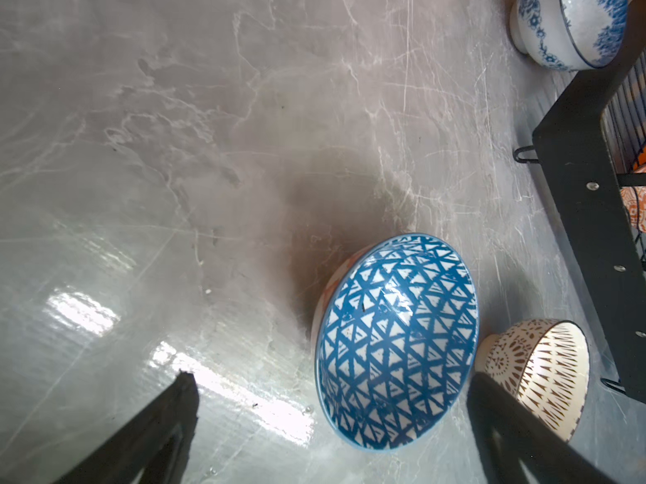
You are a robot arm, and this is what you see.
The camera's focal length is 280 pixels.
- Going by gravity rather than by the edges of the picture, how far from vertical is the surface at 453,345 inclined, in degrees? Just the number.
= 20
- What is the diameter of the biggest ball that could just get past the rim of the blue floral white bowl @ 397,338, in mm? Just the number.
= 108
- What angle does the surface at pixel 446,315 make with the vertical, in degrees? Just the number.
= 17
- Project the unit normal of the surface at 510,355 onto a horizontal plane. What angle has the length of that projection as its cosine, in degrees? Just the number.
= 19
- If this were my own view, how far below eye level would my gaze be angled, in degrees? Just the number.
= 65
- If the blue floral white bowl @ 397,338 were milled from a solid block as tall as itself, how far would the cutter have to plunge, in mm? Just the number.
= 46
